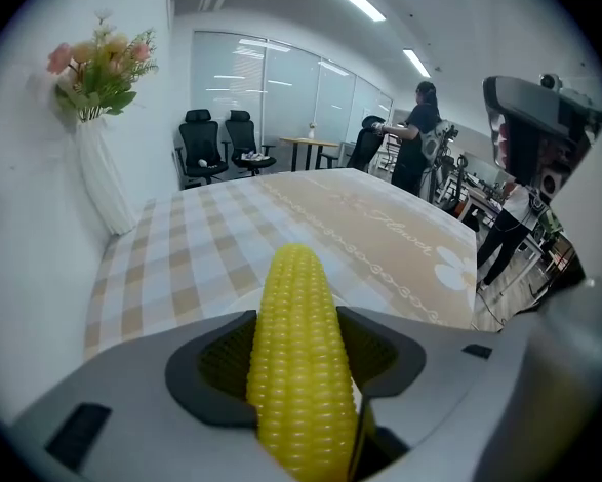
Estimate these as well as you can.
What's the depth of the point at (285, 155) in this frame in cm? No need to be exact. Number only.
275

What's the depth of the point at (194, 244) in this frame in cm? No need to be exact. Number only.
21

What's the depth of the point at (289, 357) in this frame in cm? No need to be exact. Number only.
7

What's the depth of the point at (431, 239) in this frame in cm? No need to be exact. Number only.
30

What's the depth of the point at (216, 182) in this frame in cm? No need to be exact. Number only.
205

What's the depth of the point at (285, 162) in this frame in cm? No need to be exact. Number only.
284

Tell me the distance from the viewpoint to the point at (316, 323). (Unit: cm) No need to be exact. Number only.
9

